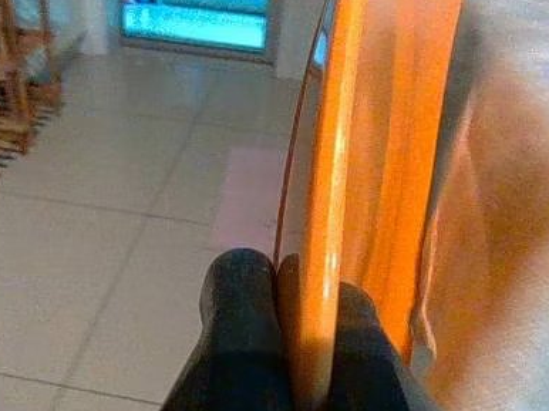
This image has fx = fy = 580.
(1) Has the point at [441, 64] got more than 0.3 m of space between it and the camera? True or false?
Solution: false
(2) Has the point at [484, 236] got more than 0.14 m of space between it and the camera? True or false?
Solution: true
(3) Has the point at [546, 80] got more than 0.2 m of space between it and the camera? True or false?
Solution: true
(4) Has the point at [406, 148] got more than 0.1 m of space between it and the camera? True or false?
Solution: true
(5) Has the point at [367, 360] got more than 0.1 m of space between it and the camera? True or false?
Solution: false
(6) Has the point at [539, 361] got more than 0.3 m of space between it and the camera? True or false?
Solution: false
